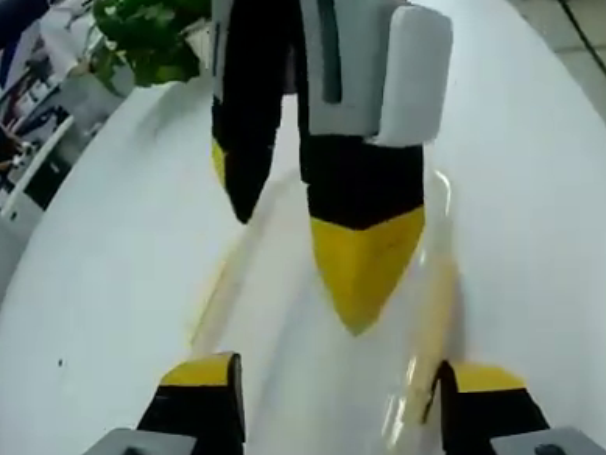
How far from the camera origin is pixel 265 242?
273 mm

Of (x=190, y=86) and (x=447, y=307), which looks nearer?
(x=447, y=307)

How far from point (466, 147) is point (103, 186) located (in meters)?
0.63

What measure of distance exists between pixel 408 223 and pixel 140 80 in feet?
2.28

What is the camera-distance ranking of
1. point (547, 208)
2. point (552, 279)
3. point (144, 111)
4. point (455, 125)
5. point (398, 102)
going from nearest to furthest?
point (398, 102), point (552, 279), point (547, 208), point (455, 125), point (144, 111)

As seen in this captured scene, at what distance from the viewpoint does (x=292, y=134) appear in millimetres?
350

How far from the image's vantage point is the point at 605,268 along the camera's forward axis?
132mm

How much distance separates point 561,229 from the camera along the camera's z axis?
161mm

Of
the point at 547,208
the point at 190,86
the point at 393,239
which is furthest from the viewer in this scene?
the point at 190,86

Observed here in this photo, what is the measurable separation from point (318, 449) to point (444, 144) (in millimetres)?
240

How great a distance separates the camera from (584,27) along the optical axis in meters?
1.19

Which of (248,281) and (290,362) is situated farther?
(248,281)

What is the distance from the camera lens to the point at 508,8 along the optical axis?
332 millimetres

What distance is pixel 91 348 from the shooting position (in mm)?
307

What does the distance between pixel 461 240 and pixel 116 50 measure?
24.06 inches

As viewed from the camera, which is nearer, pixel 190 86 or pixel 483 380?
pixel 483 380

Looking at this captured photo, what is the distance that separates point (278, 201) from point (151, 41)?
0.42 metres

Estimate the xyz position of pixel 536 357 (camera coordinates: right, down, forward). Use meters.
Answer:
(0.120, 0.072, 0.132)

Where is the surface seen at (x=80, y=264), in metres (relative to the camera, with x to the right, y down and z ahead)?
(-0.356, 0.063, 0.436)

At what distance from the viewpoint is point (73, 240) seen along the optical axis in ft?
1.65

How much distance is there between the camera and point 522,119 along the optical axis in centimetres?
22.0

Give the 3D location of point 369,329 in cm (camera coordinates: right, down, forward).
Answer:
(3.9, 6.2, 19.0)

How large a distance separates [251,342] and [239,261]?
0.07 metres
